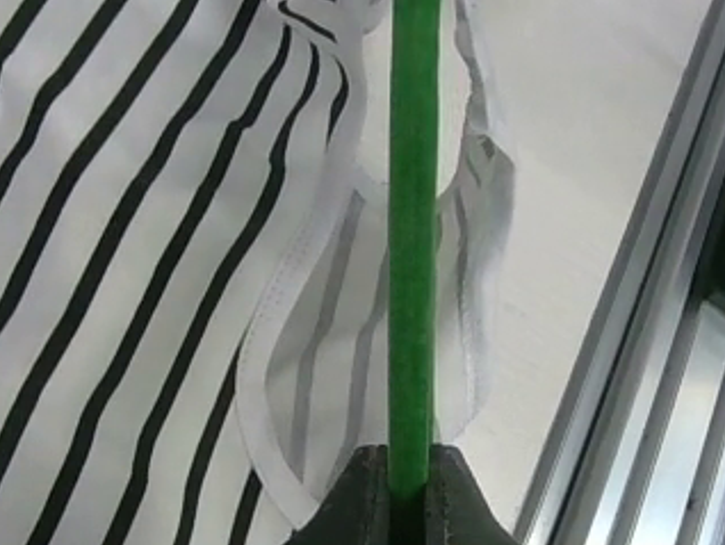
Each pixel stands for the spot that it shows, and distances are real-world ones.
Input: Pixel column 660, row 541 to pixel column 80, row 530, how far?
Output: about 22.1 cm
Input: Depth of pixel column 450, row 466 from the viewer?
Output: about 13.1 cm
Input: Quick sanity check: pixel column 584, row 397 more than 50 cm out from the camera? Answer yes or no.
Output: no
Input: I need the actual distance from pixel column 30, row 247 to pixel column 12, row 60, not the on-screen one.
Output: about 5.8 cm
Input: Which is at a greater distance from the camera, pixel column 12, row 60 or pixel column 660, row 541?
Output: pixel column 660, row 541
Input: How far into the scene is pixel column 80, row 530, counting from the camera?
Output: about 25.1 cm
